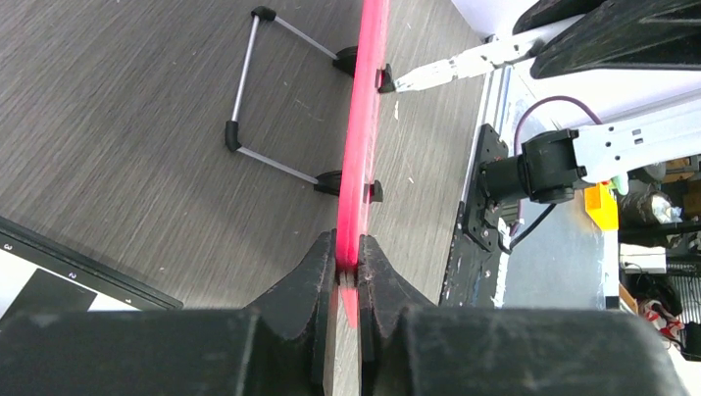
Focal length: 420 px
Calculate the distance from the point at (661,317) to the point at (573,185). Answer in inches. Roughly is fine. 153in
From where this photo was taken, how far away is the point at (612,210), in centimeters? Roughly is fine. 92cm
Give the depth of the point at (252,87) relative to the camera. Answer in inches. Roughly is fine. 15in
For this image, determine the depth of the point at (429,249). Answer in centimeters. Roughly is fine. 52cm
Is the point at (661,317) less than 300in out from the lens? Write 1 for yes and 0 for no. 1
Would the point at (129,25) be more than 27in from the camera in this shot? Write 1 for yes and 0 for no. 0
